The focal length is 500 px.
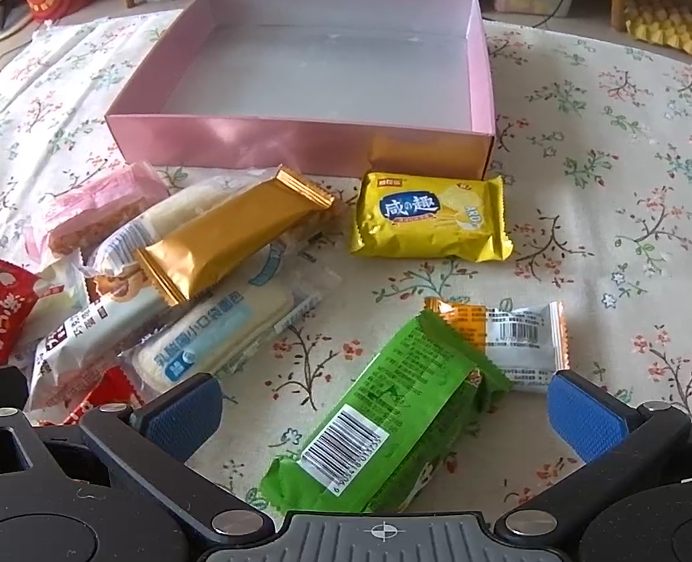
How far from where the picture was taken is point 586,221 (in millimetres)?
289

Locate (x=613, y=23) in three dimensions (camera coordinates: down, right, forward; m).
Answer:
(-0.638, 0.656, 0.994)

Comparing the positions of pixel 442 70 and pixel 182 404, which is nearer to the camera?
pixel 182 404

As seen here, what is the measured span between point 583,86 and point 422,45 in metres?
0.145

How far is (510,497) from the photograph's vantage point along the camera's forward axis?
0.204 meters

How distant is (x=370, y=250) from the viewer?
10.63 inches

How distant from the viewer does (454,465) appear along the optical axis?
21.5 centimetres

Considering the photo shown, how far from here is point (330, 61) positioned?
0.389 metres

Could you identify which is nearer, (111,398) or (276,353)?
(111,398)

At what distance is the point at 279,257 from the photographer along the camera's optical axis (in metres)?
0.267

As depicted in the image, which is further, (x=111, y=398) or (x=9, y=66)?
(x=9, y=66)

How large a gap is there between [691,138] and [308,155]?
313 millimetres

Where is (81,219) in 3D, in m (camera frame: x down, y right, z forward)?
(-0.035, -0.162, 0.273)

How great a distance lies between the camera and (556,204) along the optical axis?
0.976 feet

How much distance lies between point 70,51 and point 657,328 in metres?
0.590

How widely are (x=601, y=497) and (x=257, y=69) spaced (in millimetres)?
403

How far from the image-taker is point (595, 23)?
39.74 inches
